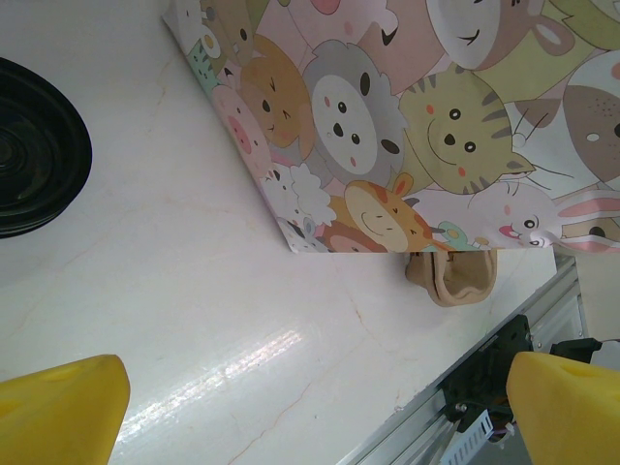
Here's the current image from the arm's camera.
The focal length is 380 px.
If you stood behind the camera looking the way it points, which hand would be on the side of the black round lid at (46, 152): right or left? left
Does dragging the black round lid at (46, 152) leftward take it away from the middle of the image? yes
